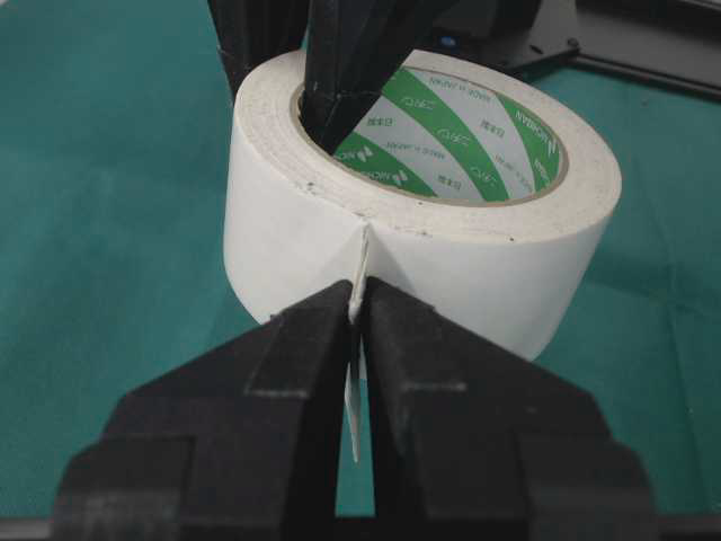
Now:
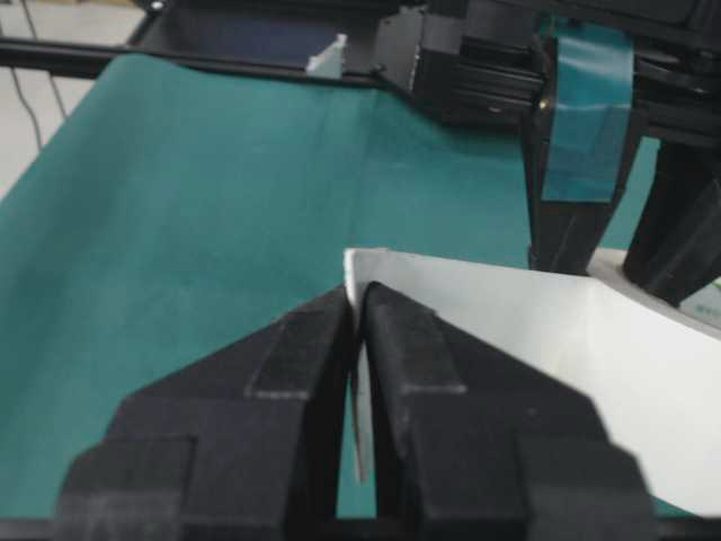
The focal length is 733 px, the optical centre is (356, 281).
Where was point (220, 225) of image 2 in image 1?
[132, 116]
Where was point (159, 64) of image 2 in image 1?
out of view
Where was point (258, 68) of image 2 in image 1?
out of view
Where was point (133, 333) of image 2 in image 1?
[30, 206]
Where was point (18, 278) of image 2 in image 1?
out of view
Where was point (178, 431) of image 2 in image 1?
on the gripper
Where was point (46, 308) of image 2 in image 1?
out of view
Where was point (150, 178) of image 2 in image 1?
[65, 64]
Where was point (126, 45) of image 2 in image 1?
out of view
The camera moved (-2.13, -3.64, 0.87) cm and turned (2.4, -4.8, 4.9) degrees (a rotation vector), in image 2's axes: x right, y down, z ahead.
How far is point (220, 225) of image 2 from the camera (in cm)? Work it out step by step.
Match in image 1: (132, 116)
Lens distortion: small
Without the rotation = (132, 116) rotated by (-2.4, 4.8, -4.9) degrees = (188, 168)
Shift in y = 168 - 225 = -57 px
Pixels from centre = 168 - 281 = -113 px
Depth = (focal length * move down - pixels from centre * move ahead) / shift = (733 * (-3.64) - (-113) * 0.87) / (-57) = (-2668.12 - (-98.31)) / (-57) = -2569.81 / (-57) = 45.1 cm
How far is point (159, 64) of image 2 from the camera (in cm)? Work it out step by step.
Match in image 1: out of view, so can't triangulate
Depth by eye ≈ 58.0 cm
